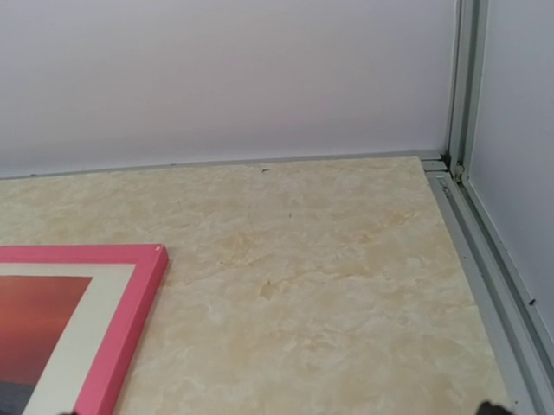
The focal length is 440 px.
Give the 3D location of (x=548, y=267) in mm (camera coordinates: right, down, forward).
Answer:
(247, 53, 356)

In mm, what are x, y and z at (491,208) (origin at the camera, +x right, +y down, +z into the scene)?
(260, 1, 494)

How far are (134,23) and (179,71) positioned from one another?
84 mm

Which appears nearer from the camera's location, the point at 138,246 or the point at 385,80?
the point at 138,246

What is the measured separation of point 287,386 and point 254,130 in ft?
1.244

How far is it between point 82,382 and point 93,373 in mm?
12

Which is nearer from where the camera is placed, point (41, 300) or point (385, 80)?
point (41, 300)

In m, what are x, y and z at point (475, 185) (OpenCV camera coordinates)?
(0.264, -0.029, 0.544)

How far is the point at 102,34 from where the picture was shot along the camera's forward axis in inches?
20.94

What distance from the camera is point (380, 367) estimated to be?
0.307m

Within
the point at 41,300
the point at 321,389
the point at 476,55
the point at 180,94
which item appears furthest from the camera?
the point at 180,94

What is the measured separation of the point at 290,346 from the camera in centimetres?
33.2

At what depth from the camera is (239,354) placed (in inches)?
12.98

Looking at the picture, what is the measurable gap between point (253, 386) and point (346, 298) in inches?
4.40

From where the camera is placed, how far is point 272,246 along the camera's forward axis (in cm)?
43.6

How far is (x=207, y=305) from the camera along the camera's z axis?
37.6cm

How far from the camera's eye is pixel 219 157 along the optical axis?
0.625m

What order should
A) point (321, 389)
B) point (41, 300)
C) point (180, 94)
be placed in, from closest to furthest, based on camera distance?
point (321, 389), point (41, 300), point (180, 94)

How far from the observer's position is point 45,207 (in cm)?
54.4

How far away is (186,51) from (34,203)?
28.9 centimetres

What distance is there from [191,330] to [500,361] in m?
0.244

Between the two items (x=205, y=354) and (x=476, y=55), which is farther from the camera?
(x=476, y=55)

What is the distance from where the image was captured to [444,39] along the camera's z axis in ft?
1.678
